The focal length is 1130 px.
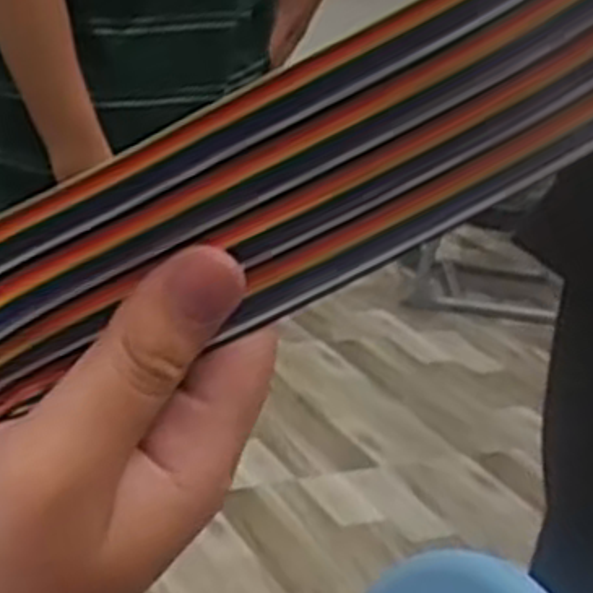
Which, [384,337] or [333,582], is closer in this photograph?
[333,582]

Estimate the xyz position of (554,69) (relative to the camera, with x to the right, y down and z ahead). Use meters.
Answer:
(0.057, -0.050, 0.255)

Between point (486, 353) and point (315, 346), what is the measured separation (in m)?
0.46

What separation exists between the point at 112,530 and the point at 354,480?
2020 millimetres

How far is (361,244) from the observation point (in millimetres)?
262

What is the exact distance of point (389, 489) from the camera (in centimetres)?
221.6

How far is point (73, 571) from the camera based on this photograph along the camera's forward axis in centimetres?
23.9

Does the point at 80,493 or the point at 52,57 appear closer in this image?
the point at 80,493

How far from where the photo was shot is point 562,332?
1408 mm

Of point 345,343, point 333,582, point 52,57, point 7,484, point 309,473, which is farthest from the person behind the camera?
point 345,343

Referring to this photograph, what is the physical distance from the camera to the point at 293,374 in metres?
2.54

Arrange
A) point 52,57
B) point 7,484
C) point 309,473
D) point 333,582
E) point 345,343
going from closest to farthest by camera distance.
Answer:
point 7,484, point 52,57, point 333,582, point 309,473, point 345,343

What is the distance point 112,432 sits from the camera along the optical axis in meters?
0.23

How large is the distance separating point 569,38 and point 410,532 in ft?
6.24

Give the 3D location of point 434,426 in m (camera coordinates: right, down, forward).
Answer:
(0.295, 0.280, 2.457)

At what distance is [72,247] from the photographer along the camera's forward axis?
0.23 metres

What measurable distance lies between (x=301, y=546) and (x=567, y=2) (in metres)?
1.74

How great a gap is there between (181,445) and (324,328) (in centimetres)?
246.8

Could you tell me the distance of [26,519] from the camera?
230mm

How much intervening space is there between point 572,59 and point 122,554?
0.15m

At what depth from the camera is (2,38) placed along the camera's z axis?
0.94 meters

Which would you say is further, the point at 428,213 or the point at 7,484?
the point at 428,213

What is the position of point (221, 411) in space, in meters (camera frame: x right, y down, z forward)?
(-0.017, 0.026, 0.255)
